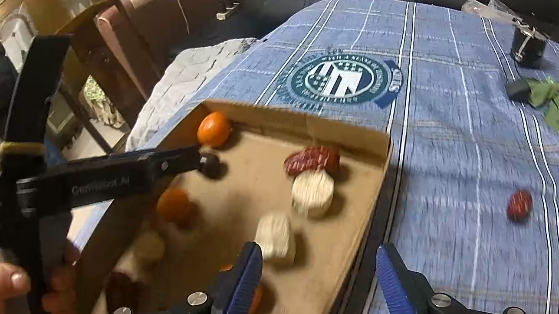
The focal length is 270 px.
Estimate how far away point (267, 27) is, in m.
1.246
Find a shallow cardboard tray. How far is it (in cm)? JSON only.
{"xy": [300, 295], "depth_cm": 16.2}
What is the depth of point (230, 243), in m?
0.190
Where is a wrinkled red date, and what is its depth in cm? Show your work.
Location: (317, 156)
Edges: (284, 161), (339, 161)
Size in pixels = 339 − 284 = 55 px
Real size ≈ 4.3 cm
Depth = focal length × real size / size in pixels = 270 × 4.3 / 55 = 21.1 cm
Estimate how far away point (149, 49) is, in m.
0.785
